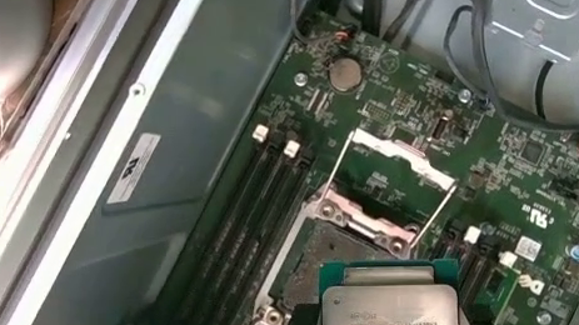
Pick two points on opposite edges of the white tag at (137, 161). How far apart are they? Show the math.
True span: about 3.0 cm
Edge pixels: (116, 203), (152, 134)
Apparent span = sqrt((152 - 116)^2 + (203 - 134)^2) = 78 px
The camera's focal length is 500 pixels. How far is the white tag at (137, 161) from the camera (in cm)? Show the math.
Depth = focal length * true span / apparent span = 500 * 3.0 / 78 = 19.2 cm
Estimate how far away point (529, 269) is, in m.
0.29
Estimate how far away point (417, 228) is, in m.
0.30
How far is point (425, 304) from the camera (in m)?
0.16
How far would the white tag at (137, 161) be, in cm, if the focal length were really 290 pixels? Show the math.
Depth = focal length * true span / apparent span = 290 * 3.0 / 78 = 11.2 cm
